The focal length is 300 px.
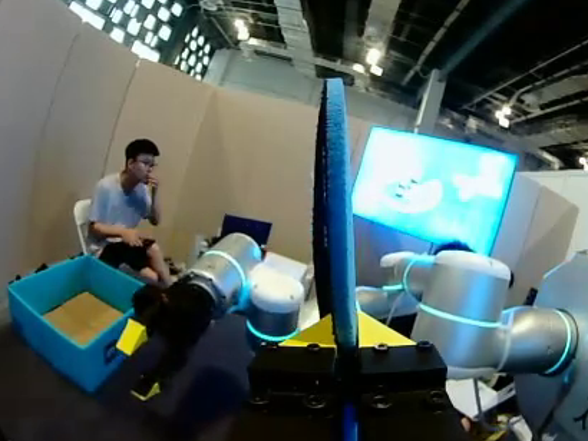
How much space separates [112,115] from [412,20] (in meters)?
5.21

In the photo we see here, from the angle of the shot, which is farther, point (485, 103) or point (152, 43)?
point (485, 103)

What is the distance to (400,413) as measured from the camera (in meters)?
0.06

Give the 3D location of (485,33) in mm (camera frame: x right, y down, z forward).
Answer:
(2907, -2972, 3398)

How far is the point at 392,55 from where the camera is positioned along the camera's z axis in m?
5.73

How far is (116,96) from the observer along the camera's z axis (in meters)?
2.04

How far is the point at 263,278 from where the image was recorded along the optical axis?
56.4 cm

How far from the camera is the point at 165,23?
519.9 cm

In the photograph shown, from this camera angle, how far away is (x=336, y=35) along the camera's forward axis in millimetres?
5756

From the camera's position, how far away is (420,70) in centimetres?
574.9

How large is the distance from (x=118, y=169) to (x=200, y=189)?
81.9 centimetres

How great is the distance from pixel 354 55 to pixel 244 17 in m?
2.83

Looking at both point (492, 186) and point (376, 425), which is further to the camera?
point (492, 186)

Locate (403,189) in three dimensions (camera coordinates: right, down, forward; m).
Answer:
(0.712, -0.198, 1.879)

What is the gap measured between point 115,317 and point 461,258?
950 millimetres

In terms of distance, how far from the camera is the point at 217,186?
2.72 meters

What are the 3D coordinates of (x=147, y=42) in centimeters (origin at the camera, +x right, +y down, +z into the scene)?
(-329.0, -356.6, 503.3)

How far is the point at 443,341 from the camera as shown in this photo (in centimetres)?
34.4

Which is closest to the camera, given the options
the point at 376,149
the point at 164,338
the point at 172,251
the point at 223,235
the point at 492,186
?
the point at 164,338

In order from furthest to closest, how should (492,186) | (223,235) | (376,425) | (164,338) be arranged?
(223,235) > (492,186) > (164,338) > (376,425)

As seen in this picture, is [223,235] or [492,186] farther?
[223,235]

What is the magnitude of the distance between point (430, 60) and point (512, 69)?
1.80 meters

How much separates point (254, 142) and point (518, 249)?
244.5 cm
